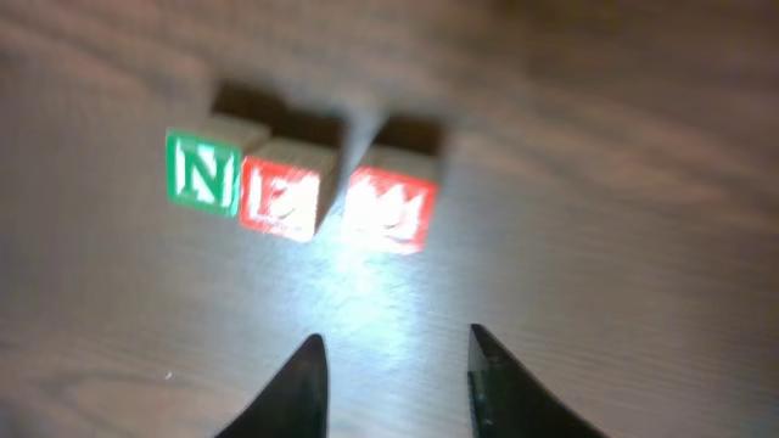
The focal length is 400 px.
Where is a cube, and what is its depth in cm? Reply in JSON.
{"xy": [287, 180], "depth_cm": 14.6}
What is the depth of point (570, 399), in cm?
21.4
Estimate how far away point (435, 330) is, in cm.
20.5
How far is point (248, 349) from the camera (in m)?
0.229
